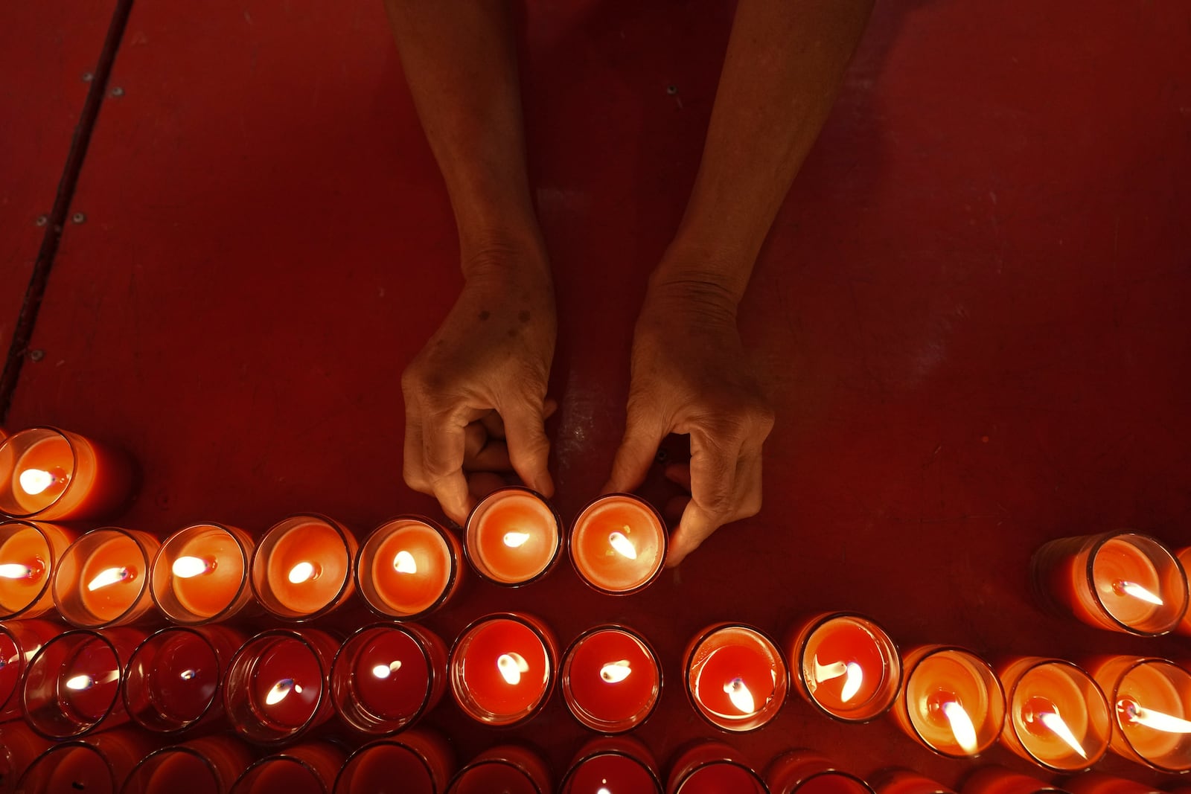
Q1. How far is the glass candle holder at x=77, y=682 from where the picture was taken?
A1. 13.9in.

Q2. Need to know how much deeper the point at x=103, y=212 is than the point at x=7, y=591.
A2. 3.3in.

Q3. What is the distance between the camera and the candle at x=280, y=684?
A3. 13.6in.

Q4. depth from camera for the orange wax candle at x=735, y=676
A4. 13.7in.

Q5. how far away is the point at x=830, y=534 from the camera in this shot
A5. 15.2in.

